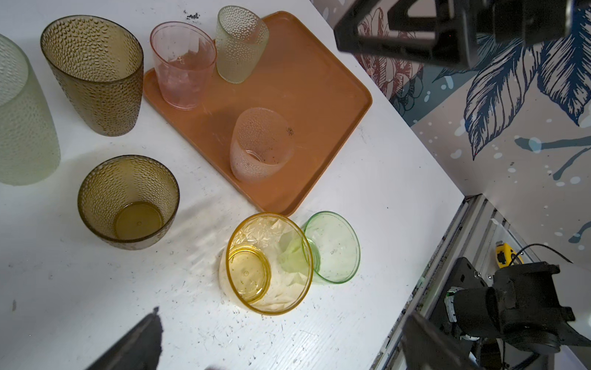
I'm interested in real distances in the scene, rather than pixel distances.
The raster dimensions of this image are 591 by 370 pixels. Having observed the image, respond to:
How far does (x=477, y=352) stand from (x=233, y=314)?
0.393 meters

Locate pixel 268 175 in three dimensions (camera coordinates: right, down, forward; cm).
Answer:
(-3.4, -1.1, 30.0)

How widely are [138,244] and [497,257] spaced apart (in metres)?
0.618

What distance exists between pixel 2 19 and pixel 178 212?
12.03 inches

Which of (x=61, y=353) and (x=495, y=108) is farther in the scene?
(x=495, y=108)

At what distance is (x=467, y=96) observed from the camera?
544 mm

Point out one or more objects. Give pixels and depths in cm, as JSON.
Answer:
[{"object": "tray", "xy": [311, 93], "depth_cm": 47.4}]

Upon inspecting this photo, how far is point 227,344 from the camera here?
0.259 meters

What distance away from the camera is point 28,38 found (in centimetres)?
28.2

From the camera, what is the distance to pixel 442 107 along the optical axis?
587 mm

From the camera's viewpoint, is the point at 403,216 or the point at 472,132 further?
the point at 472,132

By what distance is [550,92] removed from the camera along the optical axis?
45.8 centimetres

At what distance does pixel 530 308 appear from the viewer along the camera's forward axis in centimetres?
31.6

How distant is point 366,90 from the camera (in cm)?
54.6

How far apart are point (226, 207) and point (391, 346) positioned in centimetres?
29.1

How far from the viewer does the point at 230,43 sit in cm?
32.8

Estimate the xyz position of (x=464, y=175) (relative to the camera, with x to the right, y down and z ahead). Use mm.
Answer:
(405, -23, 624)

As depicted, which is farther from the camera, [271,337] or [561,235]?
[561,235]
